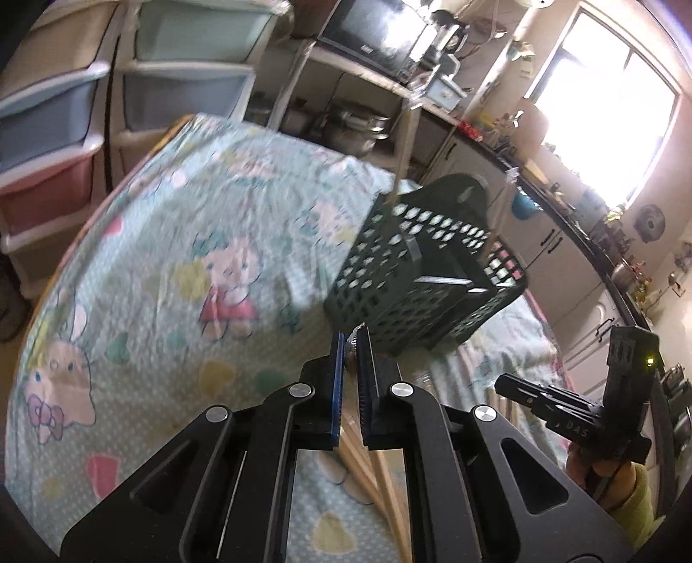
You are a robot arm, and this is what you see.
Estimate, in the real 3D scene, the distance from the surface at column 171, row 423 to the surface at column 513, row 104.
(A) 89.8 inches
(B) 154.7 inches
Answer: A
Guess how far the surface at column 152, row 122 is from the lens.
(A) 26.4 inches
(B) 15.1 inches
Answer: B
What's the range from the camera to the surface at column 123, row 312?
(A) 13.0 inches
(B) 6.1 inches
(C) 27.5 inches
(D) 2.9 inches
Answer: B
